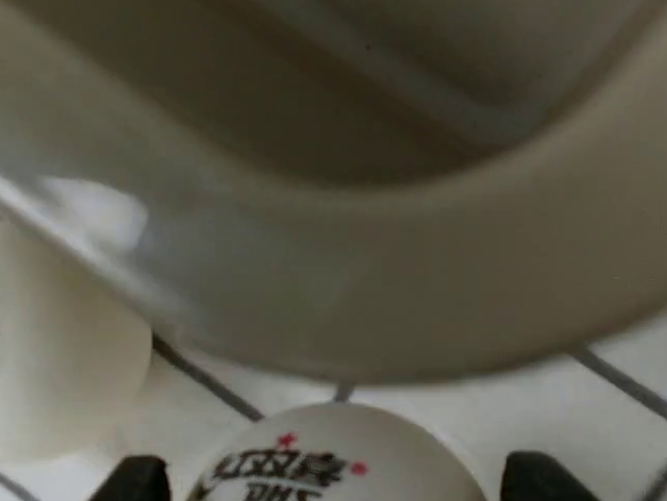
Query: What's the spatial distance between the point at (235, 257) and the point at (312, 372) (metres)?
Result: Around 0.010 m
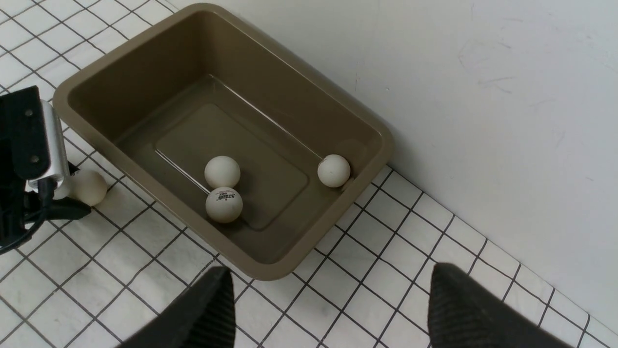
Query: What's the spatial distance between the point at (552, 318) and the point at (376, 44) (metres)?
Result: Around 0.376 m
